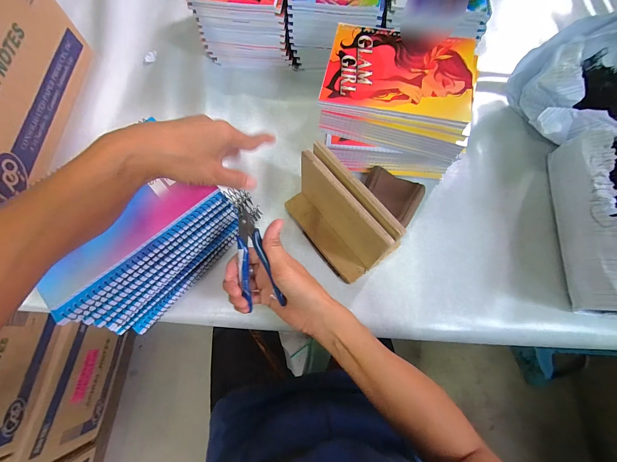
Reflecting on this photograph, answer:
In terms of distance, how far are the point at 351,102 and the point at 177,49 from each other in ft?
1.39

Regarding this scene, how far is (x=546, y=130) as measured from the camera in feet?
1.38

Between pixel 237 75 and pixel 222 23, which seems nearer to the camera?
pixel 222 23

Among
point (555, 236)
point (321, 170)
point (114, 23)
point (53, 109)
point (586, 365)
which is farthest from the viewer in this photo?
point (586, 365)

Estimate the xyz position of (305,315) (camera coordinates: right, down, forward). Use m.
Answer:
(-0.003, 0.090, 0.288)

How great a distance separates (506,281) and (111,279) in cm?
50.3

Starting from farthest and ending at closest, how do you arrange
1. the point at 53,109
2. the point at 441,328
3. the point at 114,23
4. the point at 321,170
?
the point at 114,23 → the point at 53,109 → the point at 441,328 → the point at 321,170

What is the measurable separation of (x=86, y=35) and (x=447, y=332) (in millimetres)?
853

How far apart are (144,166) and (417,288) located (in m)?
0.35

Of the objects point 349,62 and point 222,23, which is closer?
point 349,62

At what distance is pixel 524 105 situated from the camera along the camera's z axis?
0.47 metres

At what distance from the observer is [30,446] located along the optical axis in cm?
68.0

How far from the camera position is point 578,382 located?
1.02 m

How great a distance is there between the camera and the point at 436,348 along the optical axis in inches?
44.31

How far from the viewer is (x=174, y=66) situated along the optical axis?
0.54 meters

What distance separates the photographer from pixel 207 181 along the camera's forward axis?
0.797 ft

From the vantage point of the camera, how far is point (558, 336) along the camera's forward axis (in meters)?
0.37

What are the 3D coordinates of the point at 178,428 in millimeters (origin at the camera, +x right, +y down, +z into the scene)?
(-506, 770, 1050)

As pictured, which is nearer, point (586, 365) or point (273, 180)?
point (273, 180)

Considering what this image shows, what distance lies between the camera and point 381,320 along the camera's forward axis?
1.217 ft

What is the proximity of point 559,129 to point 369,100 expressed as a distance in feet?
1.03

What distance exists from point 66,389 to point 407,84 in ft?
3.69

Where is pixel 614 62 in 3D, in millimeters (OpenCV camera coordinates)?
(582, -321, 513)
